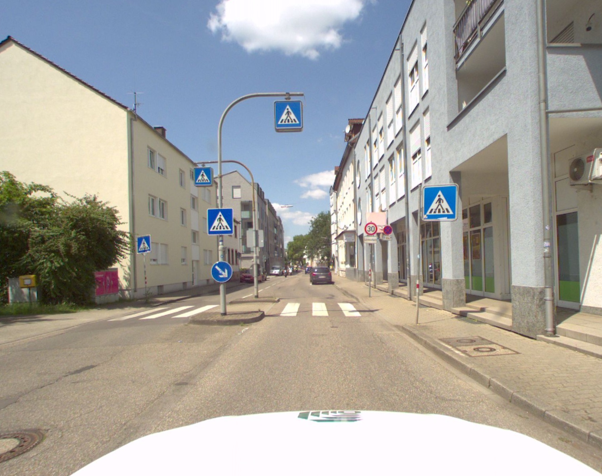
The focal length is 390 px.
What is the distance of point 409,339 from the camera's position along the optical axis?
7.85 meters

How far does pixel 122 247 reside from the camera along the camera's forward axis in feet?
61.1

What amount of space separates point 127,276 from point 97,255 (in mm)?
3544

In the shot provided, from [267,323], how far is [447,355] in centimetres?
566

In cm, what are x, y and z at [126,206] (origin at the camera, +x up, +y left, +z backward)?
(152, 880, -2043)

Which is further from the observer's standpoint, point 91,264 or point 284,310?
point 91,264

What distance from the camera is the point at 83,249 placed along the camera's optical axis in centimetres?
1588

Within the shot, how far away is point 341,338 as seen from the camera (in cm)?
804

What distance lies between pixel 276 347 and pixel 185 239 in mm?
23177

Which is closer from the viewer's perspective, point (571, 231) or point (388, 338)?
point (388, 338)

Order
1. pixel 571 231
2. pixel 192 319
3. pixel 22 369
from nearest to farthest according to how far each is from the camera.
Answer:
pixel 22 369
pixel 571 231
pixel 192 319

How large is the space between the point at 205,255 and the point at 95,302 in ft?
57.7

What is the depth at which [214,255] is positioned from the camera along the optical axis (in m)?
37.0

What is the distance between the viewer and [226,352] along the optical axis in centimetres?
688

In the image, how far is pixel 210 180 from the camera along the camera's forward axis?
57.7ft

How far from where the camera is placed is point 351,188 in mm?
33897

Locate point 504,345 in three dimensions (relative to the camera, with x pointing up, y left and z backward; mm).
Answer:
(-1769, -3399, -6139)

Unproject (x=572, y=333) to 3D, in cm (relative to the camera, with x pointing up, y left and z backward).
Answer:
(-158, -456, -612)

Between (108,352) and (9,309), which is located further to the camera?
(9,309)

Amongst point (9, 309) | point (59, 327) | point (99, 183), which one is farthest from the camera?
point (99, 183)

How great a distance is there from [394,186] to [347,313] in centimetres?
786

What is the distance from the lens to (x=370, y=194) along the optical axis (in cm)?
2508

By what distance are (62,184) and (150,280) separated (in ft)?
21.2
